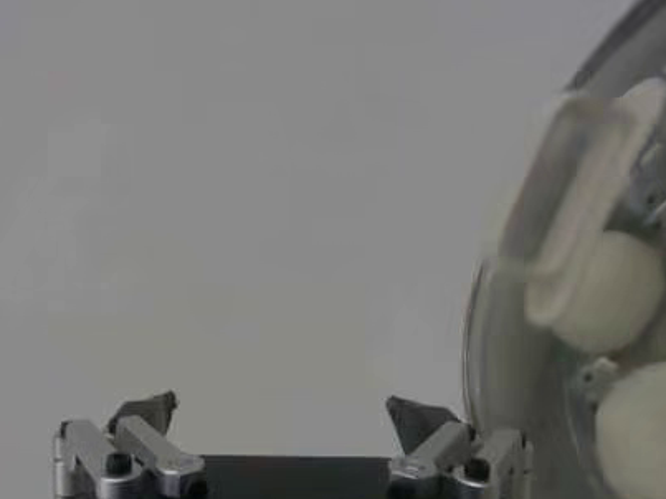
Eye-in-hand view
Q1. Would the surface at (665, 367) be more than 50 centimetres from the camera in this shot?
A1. nope

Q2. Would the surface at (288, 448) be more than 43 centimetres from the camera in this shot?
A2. yep

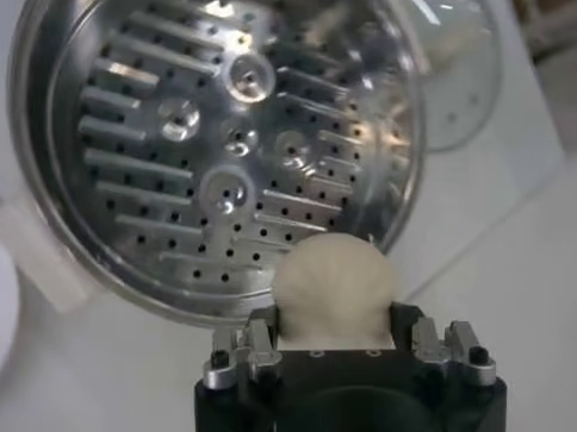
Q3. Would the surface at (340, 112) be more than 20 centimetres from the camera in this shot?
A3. yep

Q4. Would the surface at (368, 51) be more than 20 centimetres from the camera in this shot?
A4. yep

